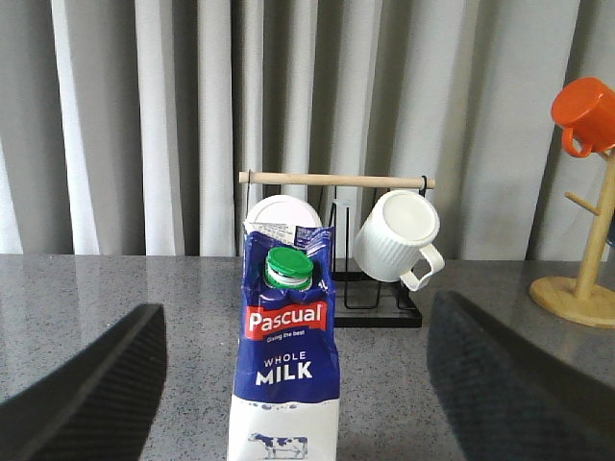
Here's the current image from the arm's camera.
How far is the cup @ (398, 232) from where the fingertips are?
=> about 42.4 centimetres
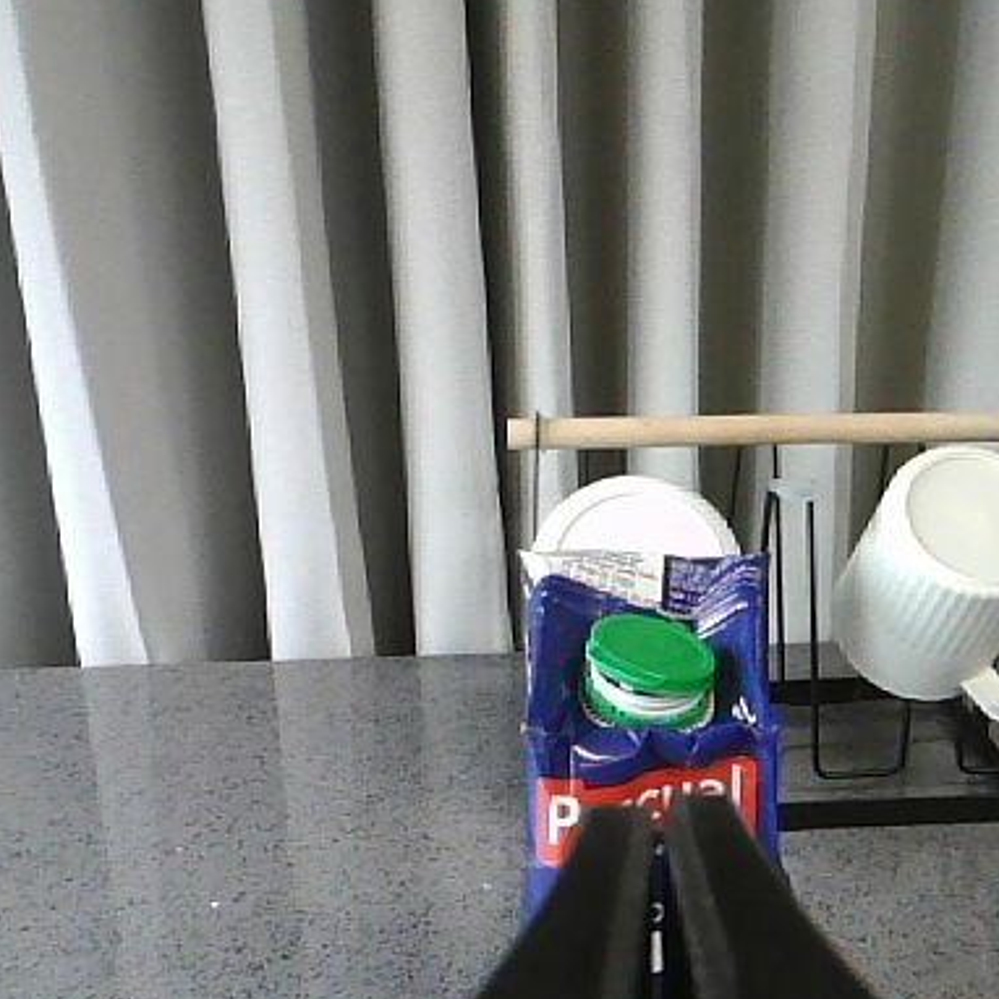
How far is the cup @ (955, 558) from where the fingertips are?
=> about 42.4 centimetres
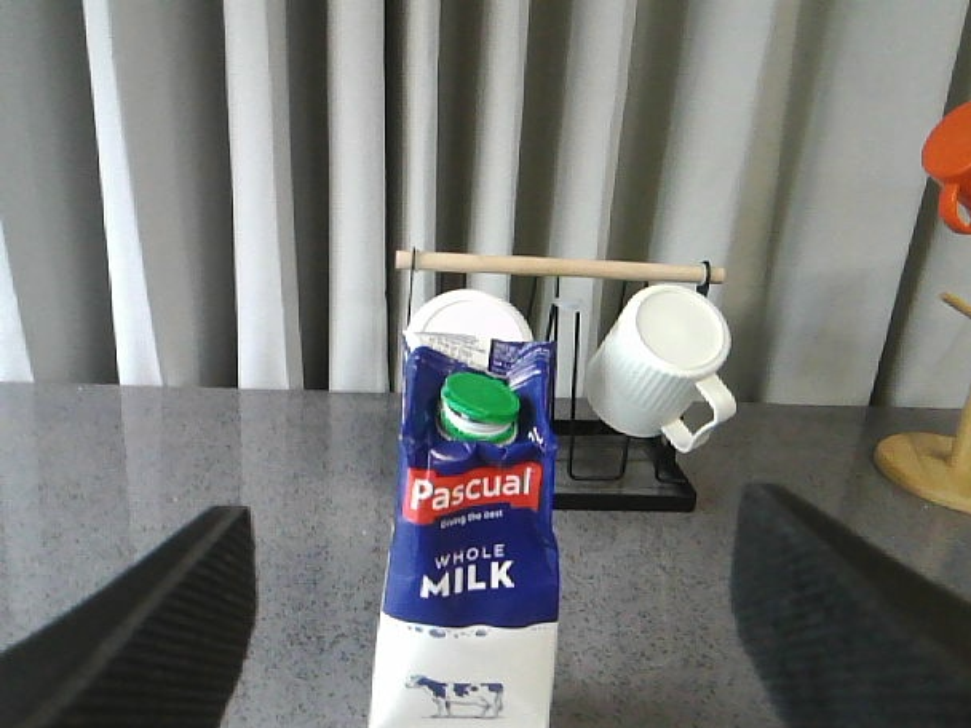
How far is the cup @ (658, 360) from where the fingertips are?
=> about 41.6 centimetres
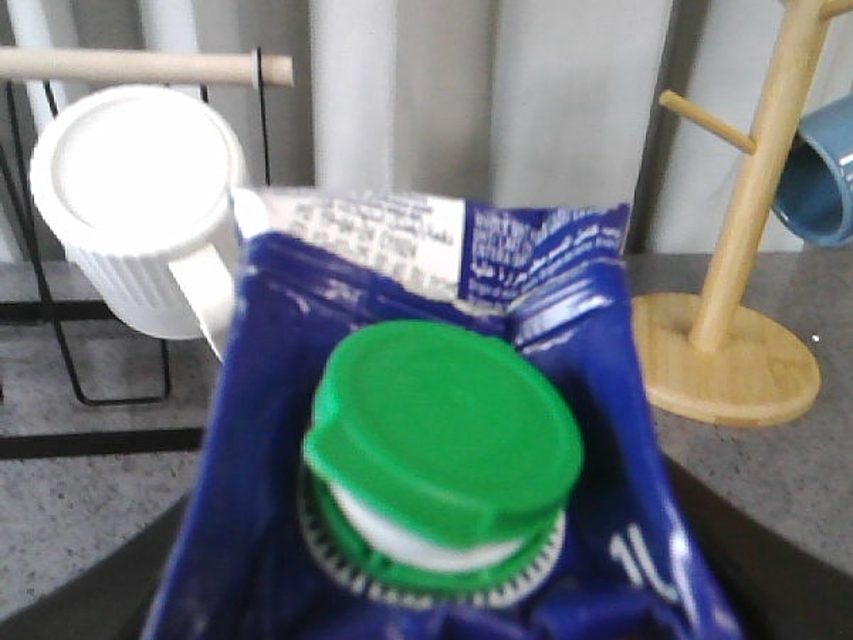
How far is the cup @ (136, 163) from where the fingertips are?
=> about 21.3 centimetres
